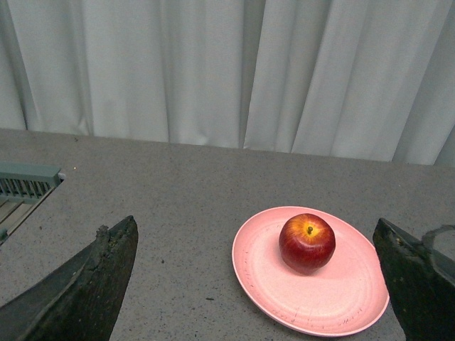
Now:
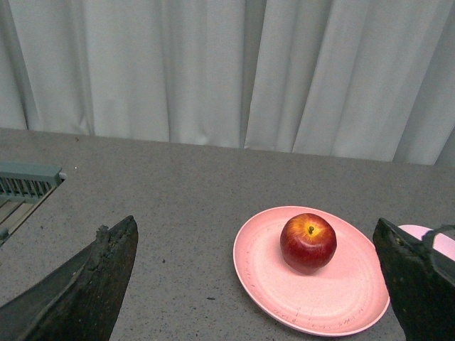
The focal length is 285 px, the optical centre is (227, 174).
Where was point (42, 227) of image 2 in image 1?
[41, 228]
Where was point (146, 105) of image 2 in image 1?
[145, 105]
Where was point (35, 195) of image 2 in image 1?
[34, 195]
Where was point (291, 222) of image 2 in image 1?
[290, 222]
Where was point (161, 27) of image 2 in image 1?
[159, 27]
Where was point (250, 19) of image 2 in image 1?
[249, 19]
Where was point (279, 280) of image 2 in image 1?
[277, 281]
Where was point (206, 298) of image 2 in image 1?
[205, 298]
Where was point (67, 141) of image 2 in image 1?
[67, 141]
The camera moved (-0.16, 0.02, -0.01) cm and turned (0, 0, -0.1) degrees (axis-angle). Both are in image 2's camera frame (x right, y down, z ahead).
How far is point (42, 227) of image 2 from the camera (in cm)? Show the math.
In image 1: (41, 228)
Lens distortion: small
Without the rotation = (41, 228) rotated by (0, 0, 0.1) degrees = (41, 228)
Disparity in x = 41 - 42 = -1 px, too small to triangulate
Depth ~ 47.7 cm
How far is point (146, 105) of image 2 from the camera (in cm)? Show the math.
In image 1: (145, 105)
Lens distortion: small
Without the rotation = (145, 105) rotated by (0, 0, 0.1) degrees = (145, 105)
Disparity in x = 145 - 146 = -1 px, too small to triangulate
Depth ~ 71.1 cm
